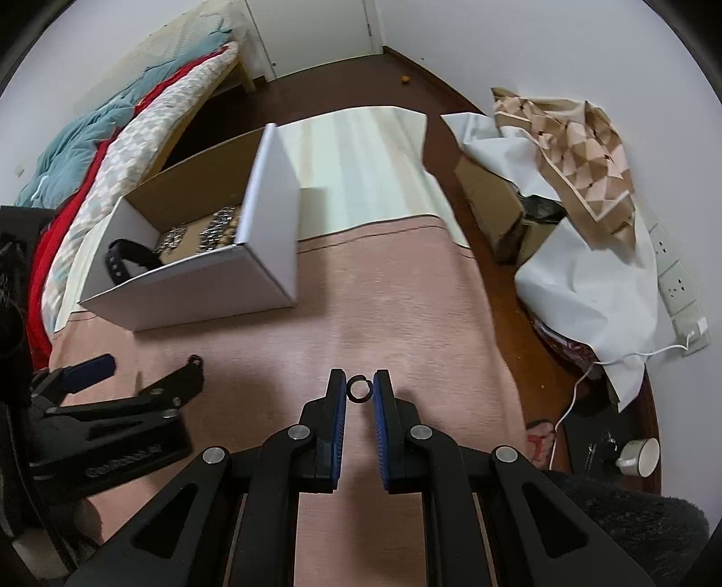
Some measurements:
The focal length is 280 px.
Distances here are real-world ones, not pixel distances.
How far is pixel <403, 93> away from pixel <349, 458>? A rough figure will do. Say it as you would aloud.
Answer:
one hundred fifty-six centimetres
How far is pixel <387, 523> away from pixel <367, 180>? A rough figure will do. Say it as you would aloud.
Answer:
twenty-five centimetres
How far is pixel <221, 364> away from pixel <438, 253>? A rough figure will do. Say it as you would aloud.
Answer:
seventeen centimetres
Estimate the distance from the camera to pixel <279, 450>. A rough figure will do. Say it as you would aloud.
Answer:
seven centimetres
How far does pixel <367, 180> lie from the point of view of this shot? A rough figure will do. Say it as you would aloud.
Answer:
twenty-two centimetres
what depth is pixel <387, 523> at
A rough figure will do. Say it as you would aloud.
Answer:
twelve centimetres
